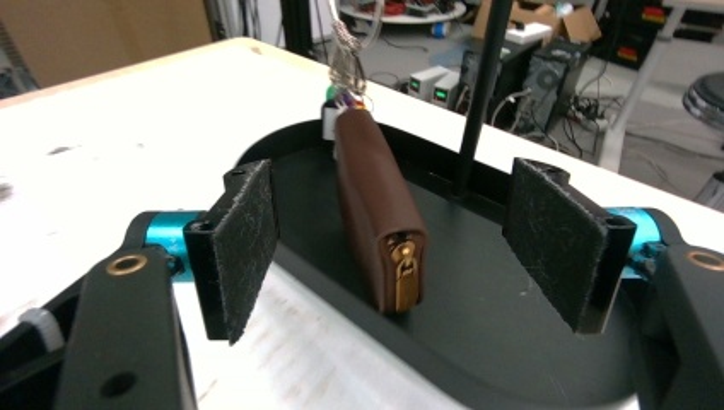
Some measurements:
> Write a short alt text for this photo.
A robot gripper is open around a brown zippered pouch standing in a black tray on a white table.
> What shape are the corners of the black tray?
Rounded
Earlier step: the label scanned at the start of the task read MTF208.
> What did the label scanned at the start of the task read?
MTF208
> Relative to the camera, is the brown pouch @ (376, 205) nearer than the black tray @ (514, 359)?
Yes.
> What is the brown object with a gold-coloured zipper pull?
A zippered pouch
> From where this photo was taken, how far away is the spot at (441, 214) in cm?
28.4 centimetres.
